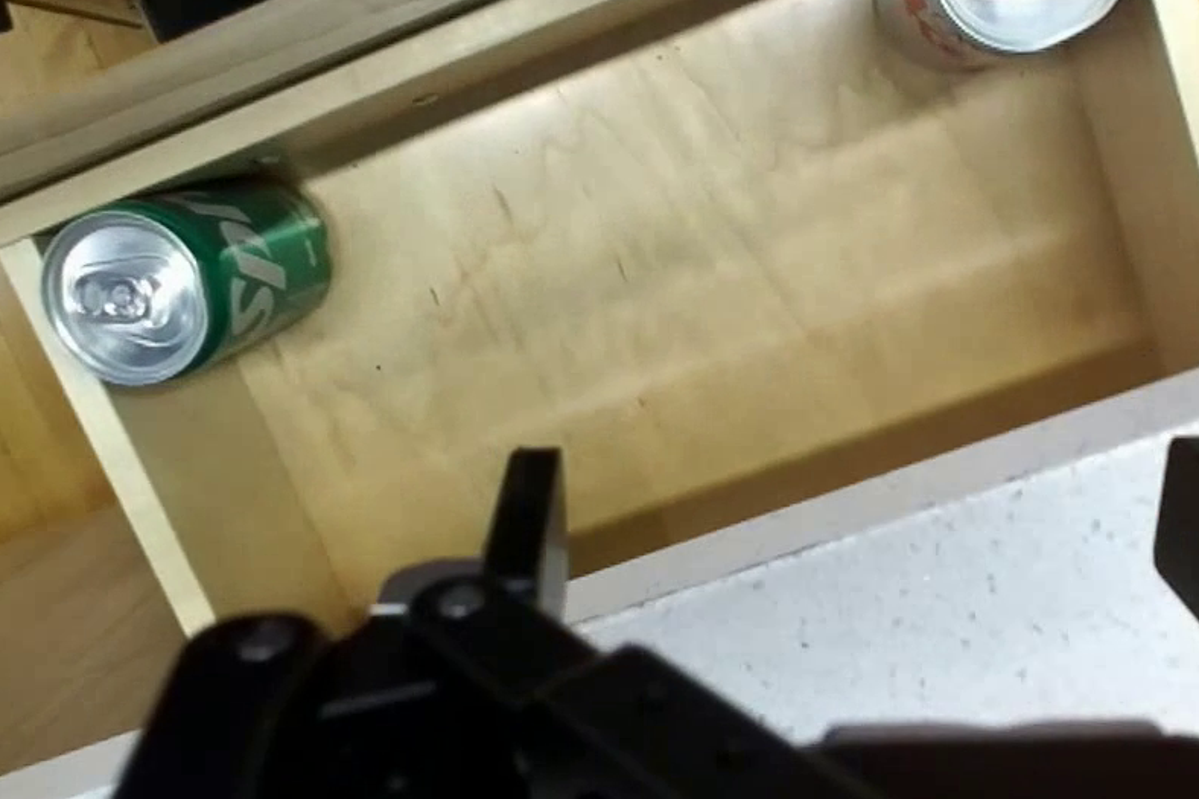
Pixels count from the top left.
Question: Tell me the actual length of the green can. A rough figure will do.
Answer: Looks like 4 inches.

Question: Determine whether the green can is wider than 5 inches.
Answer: No

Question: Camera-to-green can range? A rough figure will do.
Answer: About 13 inches.

